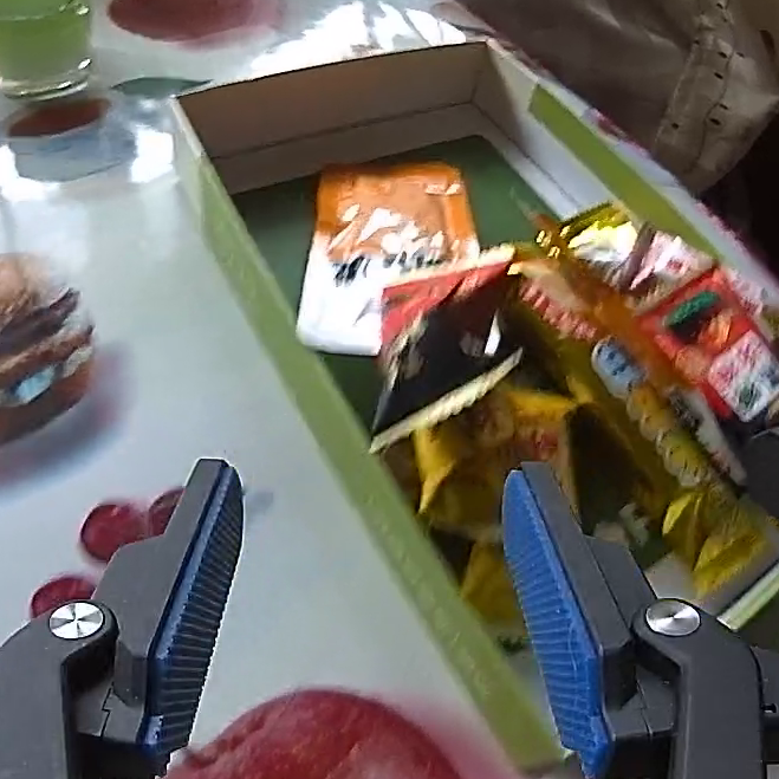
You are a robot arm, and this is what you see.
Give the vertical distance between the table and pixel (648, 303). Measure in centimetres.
approximately 4.4 centimetres
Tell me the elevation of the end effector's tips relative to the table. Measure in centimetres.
approximately 6.9 centimetres
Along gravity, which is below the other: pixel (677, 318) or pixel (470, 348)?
pixel (677, 318)
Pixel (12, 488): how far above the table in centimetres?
approximately 0.0 centimetres
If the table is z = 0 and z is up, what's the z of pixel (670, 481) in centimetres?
approximately 2.2 centimetres
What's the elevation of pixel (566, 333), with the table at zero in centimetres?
approximately 2.4 centimetres
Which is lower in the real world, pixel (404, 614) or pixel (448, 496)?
pixel (404, 614)
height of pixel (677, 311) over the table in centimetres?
approximately 4.6 centimetres
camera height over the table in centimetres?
approximately 18.9 centimetres
